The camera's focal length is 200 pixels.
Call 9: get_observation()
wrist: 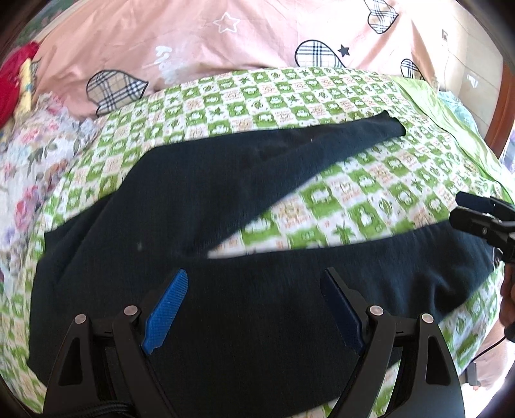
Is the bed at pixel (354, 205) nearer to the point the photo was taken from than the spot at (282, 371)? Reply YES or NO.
NO
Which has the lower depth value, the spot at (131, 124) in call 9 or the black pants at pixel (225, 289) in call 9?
The black pants at pixel (225, 289) in call 9
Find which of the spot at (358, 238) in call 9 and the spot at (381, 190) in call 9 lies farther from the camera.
The spot at (381, 190) in call 9
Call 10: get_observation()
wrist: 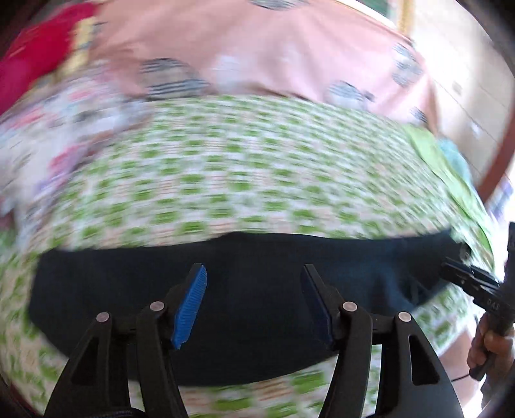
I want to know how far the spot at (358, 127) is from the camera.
49 cm
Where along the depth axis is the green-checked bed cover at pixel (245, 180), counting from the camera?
31 cm
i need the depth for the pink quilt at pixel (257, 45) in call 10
37 cm
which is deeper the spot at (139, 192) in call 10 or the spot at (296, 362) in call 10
The spot at (139, 192) in call 10
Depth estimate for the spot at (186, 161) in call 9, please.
22 cm
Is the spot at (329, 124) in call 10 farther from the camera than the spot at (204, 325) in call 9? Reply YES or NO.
YES
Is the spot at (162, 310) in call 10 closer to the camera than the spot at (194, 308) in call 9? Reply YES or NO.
YES
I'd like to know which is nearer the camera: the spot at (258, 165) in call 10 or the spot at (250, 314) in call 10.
The spot at (250, 314) in call 10
